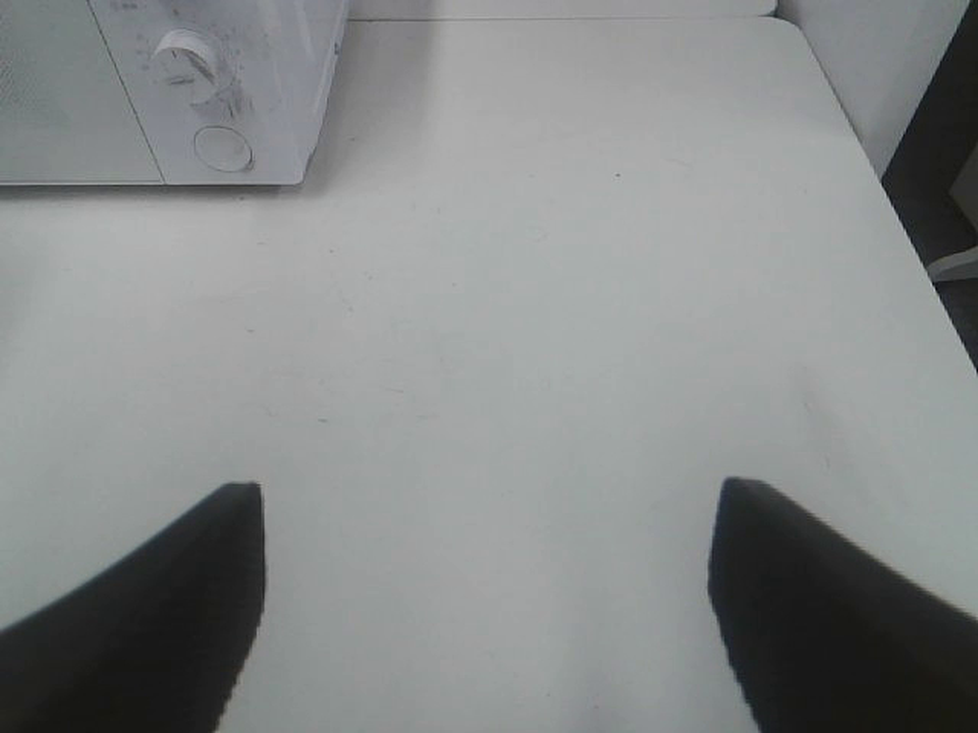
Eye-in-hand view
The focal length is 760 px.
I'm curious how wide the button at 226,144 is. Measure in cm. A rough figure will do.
4cm.

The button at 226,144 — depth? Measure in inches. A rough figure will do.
19in.

